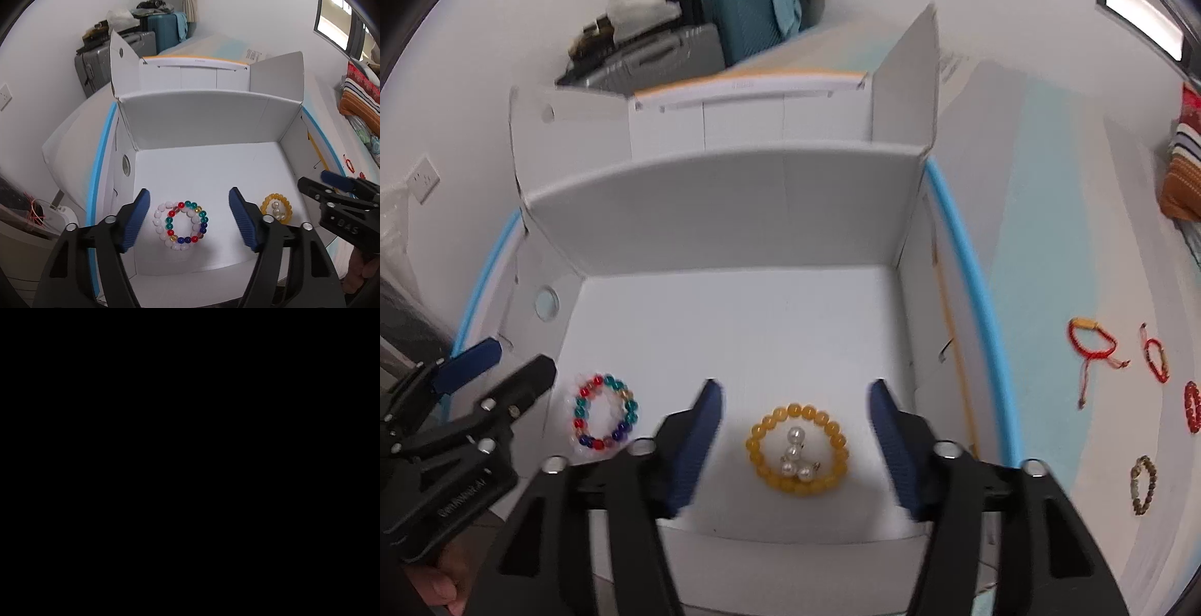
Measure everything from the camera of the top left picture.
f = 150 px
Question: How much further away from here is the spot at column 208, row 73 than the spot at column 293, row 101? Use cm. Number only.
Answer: 17.1

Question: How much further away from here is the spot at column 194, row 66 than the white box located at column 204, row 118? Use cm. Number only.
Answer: 13.7

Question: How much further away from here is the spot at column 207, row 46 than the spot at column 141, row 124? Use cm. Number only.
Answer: 50.9

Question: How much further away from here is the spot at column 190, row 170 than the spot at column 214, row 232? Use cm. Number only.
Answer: 5.8

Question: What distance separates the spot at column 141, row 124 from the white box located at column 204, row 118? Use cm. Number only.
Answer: 10.2

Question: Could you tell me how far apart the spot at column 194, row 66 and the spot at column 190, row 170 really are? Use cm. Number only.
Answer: 30.4

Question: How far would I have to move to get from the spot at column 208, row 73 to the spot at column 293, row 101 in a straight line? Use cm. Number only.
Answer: 26.1

